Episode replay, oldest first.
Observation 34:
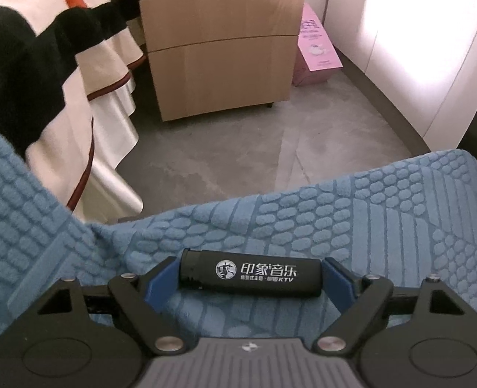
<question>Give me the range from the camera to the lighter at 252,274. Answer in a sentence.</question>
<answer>The lighter at 252,274 is at a depth of 0.140 meters.</answer>
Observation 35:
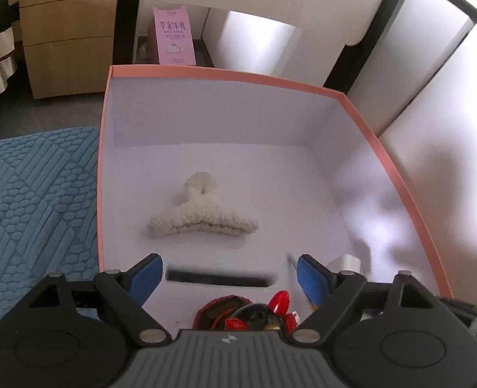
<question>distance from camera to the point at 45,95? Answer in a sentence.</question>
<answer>The point at 45,95 lies at roughly 0.695 meters from the camera.</answer>
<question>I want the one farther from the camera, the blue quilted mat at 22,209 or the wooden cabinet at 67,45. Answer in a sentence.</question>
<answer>Checking the blue quilted mat at 22,209 against the wooden cabinet at 67,45, the farther from the camera turns out to be the wooden cabinet.</answer>
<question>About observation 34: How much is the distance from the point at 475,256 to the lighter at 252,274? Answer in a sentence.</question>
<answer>The distance separating the point at 475,256 and the lighter at 252,274 is roughly 0.187 meters.</answer>
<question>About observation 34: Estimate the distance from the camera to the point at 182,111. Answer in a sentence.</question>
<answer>The depth of the point at 182,111 is 0.776 meters.</answer>
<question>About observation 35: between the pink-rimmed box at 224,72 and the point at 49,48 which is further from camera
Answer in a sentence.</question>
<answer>Between the point at 49,48 and the pink-rimmed box at 224,72, the one that lies farther from the camera is the point at 49,48.</answer>
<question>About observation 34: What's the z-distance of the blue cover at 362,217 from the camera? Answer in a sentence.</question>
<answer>The picture puts the blue cover at 362,217 at a depth of 0.182 meters.</answer>
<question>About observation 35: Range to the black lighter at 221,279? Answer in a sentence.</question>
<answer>The z-distance from the camera to the black lighter at 221,279 is 0.248 meters.</answer>
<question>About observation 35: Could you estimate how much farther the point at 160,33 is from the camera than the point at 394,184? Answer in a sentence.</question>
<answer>The extra depth of the point at 160,33 over the point at 394,184 is 0.615 meters.</answer>
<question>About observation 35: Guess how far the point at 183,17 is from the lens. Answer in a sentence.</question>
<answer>Measured from the camera, the point at 183,17 is 0.913 meters away.</answer>
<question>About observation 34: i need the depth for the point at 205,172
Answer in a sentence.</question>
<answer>In camera coordinates, the point at 205,172 has a depth of 0.746 meters.</answer>
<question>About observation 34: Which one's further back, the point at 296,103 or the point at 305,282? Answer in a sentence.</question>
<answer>Between the point at 296,103 and the point at 305,282, the object deeper in the scene is the point at 296,103.</answer>
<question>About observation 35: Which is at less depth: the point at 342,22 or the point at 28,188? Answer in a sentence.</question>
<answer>Between the point at 342,22 and the point at 28,188, the one more in the foreground is the point at 28,188.</answer>
